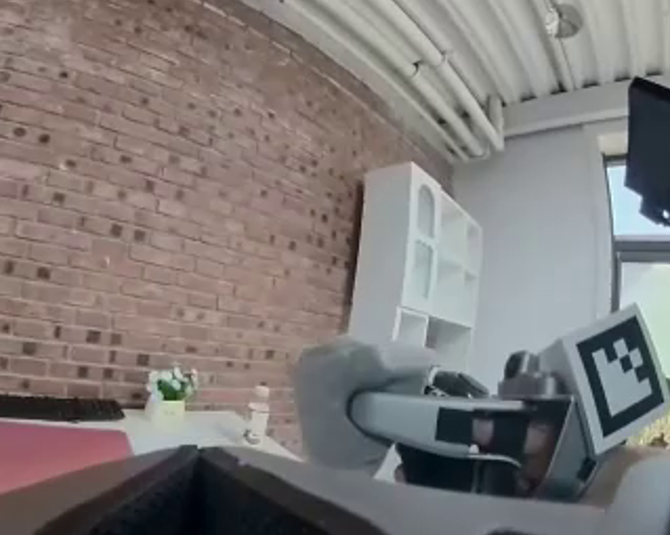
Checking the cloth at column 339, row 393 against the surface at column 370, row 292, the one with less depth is the cloth at column 339, row 393.
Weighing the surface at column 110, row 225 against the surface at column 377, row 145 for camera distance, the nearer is the surface at column 110, row 225.
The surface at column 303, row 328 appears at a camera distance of 143.1 cm.
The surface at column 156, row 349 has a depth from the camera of 90.3 cm.
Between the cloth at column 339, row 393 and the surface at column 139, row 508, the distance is 16.1 cm.
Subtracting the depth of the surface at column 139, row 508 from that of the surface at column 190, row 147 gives 96.8 cm.
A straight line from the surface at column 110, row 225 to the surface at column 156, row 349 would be 44.6 cm long.
